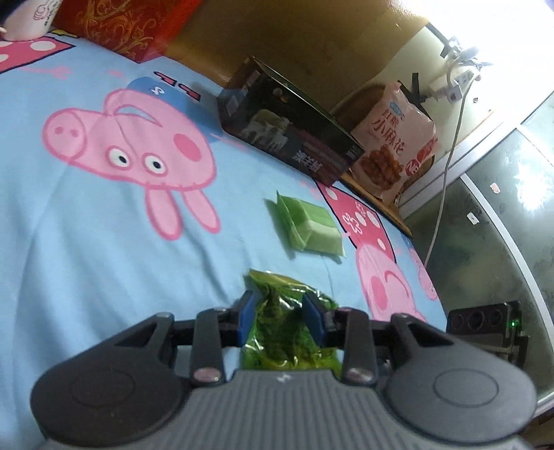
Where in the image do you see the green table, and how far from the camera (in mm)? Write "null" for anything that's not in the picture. null
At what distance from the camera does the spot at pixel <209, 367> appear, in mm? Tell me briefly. Approximately 62 millimetres.
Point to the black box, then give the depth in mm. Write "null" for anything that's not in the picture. <287, 138>, 304 millimetres
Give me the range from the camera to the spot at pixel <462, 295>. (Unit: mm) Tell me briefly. The camera is 544 millimetres from the spot at pixel <462, 295>.
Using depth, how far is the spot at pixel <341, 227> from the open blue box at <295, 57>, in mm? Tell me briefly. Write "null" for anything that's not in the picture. null
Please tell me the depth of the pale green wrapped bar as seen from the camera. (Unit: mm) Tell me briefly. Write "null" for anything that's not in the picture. I'd say 224 millimetres.
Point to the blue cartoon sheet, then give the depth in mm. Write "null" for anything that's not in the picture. <104, 260>, 106 millimetres
